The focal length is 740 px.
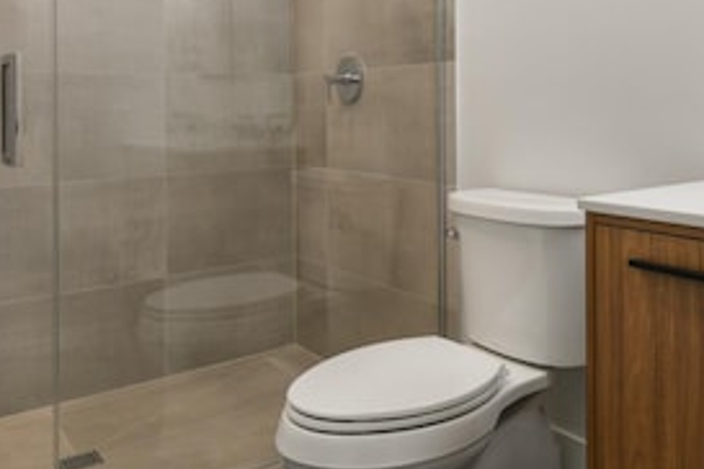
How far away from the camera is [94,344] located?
235 cm

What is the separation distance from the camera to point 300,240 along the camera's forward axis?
239 centimetres

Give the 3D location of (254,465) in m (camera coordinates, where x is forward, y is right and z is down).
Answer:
(2.08, -0.24, 0.58)

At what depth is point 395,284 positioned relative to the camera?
2336 millimetres

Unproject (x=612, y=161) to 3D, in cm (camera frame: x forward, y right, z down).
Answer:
(173, 63, -18)

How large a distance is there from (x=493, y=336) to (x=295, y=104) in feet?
3.22

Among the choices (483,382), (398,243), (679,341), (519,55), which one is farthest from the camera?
(398,243)

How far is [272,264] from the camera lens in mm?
2394

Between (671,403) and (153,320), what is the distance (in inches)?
63.2

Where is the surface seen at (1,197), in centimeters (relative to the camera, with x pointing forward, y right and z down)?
(245, -108, -14)

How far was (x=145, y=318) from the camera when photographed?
2351 mm

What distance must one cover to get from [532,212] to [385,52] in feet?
2.83

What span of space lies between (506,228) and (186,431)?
1.11m

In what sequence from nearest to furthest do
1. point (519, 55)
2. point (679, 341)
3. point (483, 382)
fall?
point (679, 341) → point (483, 382) → point (519, 55)

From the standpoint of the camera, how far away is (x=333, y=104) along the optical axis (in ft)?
7.52

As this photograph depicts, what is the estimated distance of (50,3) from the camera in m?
2.30

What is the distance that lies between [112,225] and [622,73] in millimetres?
1517

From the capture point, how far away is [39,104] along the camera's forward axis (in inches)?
86.1

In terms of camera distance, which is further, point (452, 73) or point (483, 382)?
point (452, 73)

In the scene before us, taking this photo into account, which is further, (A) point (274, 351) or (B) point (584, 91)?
(A) point (274, 351)

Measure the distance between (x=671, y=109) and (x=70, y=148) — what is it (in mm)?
1599

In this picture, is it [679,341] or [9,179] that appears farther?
[9,179]

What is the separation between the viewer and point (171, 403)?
229 cm
